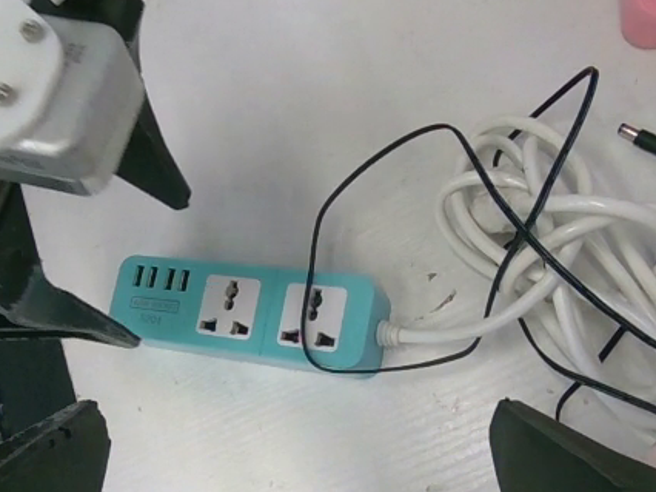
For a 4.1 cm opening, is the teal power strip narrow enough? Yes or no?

no

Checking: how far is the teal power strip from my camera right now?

The teal power strip sits about 36.4 cm away.

